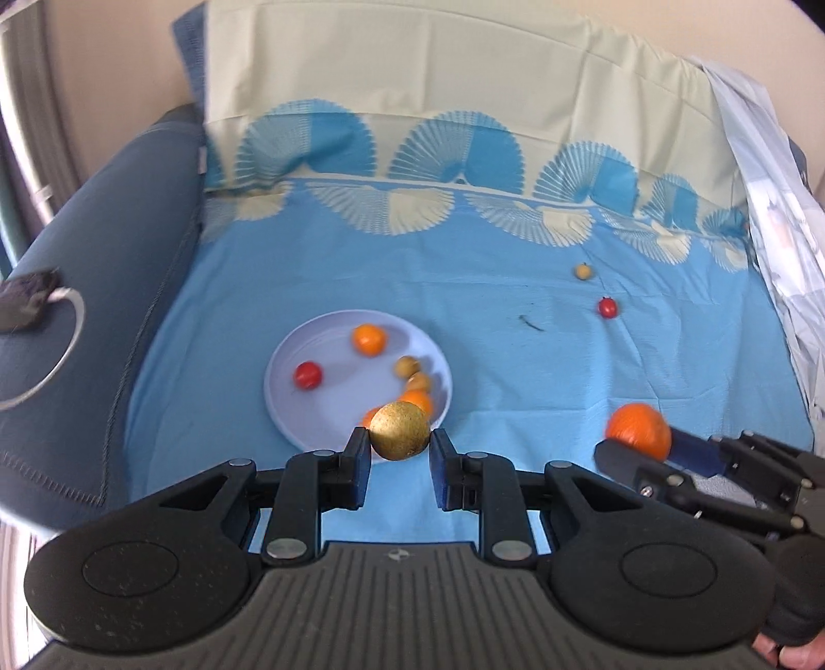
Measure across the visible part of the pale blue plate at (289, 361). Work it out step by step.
True size ~ 19.7 cm
Edges: (264, 397), (444, 355)
Size in the image = sqrt((444 - 264)**2 + (397 - 355)**2) = 185 px
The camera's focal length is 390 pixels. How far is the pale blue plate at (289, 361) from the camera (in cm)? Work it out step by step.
Distance = focal length * true size / size in the image = 390 * 19.7 / 185 = 41.5 cm
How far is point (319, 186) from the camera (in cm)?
61.2
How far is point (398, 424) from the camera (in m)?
0.132
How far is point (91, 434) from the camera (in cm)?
26.3
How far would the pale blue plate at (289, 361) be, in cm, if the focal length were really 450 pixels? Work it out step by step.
Distance = focal length * true size / size in the image = 450 * 19.7 / 185 = 47.9 cm
